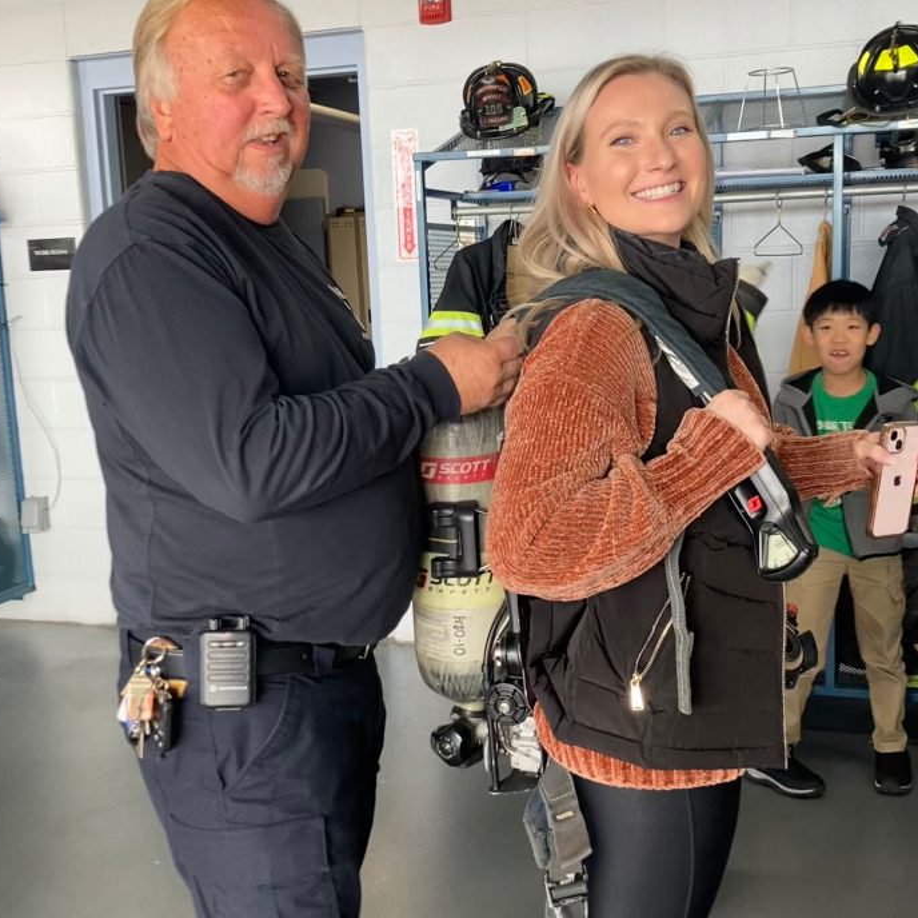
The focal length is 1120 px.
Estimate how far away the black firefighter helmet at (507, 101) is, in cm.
410.5
